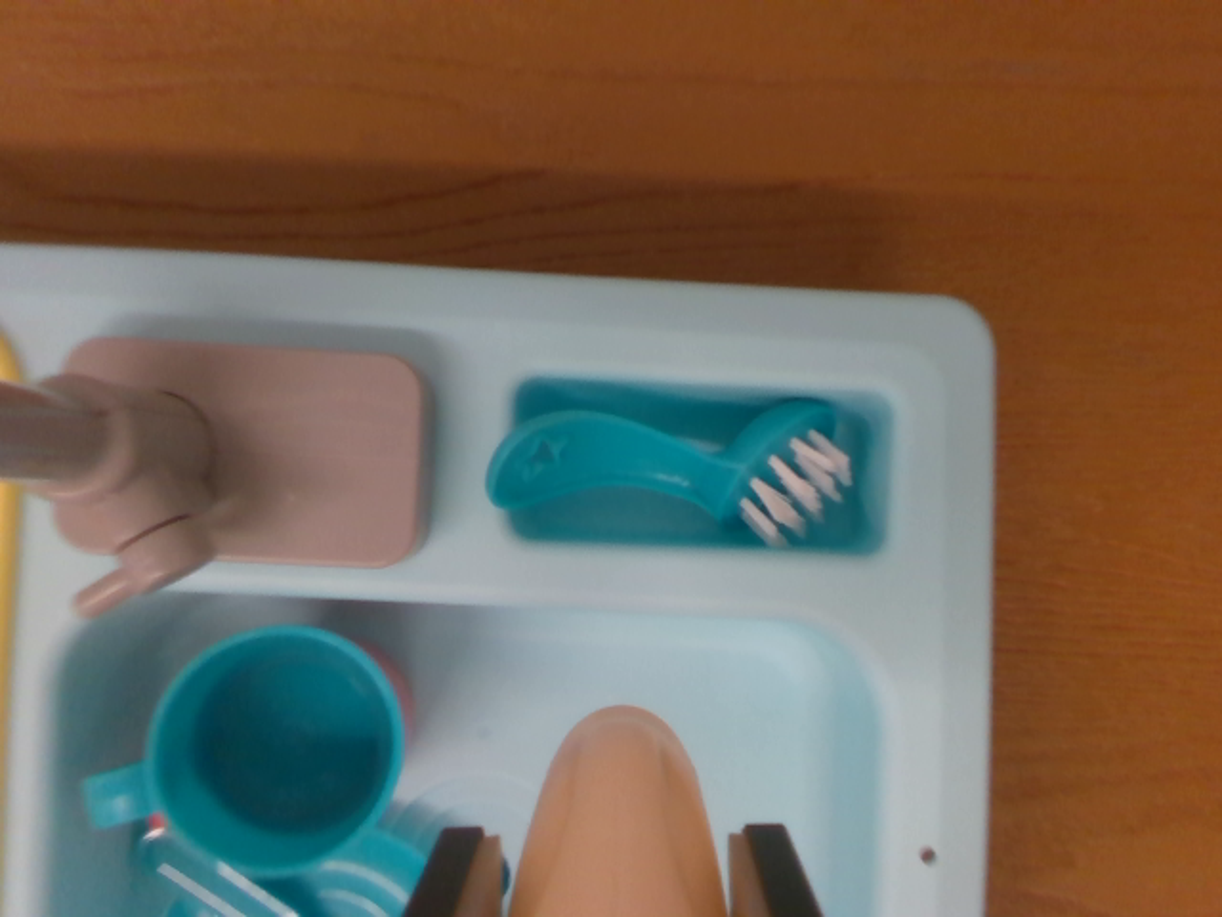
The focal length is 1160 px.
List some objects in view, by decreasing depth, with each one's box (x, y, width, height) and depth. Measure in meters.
- light blue toy sink: [0, 246, 993, 671]; 0.324 m
- teal toy cup: [84, 627, 340, 258]; 0.319 m
- teal toy brush: [487, 399, 366, 147]; 0.293 m
- yellow plastic object: [0, 336, 19, 539]; 0.280 m
- brown toy faucet: [0, 374, 214, 243]; 0.229 m

